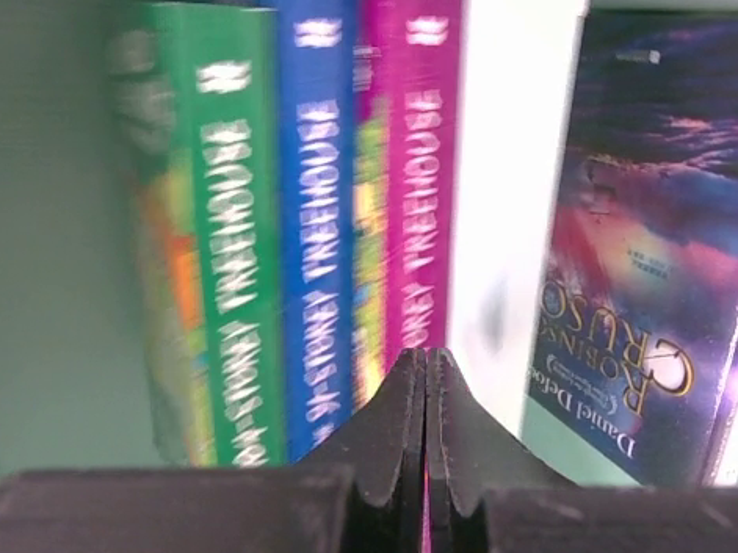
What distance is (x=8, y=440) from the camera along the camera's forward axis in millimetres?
324

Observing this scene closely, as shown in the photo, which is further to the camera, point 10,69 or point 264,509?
point 10,69

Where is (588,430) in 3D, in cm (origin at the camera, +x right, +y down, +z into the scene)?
(12.0, 8.4, 32.3)

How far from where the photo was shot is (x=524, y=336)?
15.9 centimetres

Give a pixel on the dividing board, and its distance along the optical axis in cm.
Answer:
(517,191), 14.5 cm

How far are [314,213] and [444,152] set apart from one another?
0.121 feet

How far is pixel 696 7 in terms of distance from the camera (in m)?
0.214

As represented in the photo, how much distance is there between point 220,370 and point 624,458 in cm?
23.1

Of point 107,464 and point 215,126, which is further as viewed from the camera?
point 107,464

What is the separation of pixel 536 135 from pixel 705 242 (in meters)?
0.146

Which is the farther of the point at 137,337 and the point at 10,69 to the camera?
the point at 137,337

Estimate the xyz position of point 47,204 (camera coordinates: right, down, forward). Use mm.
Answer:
(-146, -33, 291)

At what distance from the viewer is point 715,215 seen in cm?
23.8

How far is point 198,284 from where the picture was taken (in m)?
0.151

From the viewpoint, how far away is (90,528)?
3.4 cm

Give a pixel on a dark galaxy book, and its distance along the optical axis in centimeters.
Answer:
(682, 223), 25.2 centimeters

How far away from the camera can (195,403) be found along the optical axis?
165 millimetres

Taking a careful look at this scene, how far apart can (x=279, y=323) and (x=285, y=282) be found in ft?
0.037

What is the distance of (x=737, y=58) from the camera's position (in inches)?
8.68
